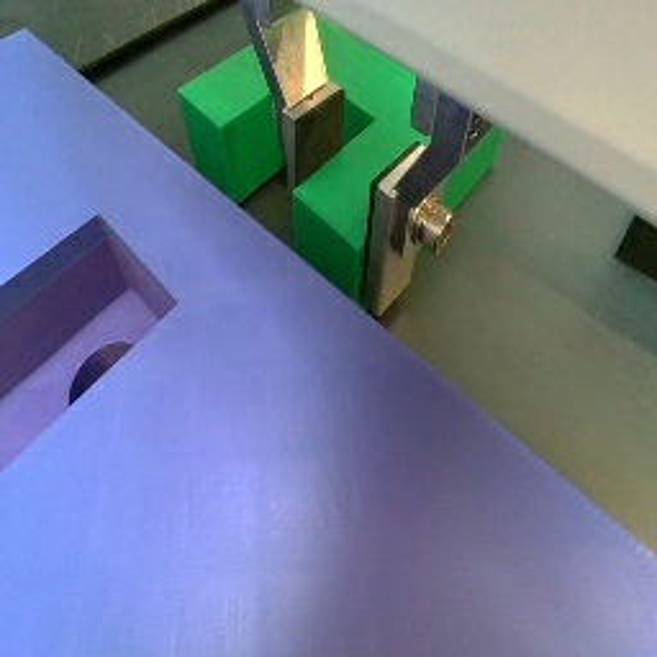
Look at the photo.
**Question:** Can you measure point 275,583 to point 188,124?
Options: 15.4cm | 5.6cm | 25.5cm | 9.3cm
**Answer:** 15.4cm

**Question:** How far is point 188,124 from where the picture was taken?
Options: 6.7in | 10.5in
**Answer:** 6.7in

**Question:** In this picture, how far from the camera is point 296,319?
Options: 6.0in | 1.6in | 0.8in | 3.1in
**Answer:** 3.1in

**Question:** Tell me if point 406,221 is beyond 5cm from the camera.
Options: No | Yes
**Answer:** Yes

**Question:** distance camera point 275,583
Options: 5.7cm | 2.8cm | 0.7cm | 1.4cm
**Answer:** 5.7cm

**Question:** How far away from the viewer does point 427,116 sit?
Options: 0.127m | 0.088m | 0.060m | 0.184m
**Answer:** 0.127m

